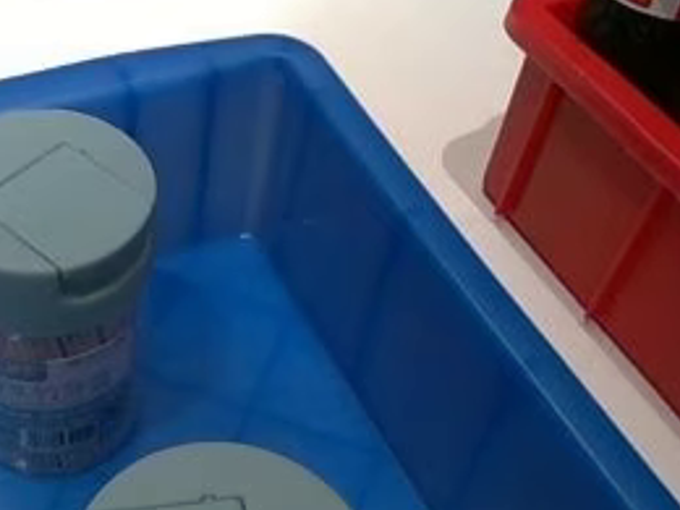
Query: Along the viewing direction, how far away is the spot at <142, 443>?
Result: 26.0 centimetres
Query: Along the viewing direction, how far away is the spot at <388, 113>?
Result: 37.6 centimetres
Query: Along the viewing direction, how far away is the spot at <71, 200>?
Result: 20.0 centimetres
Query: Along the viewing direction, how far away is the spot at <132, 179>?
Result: 20.8 centimetres
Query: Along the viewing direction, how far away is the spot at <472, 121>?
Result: 38.1 centimetres
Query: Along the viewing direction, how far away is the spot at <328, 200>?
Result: 26.6 centimetres
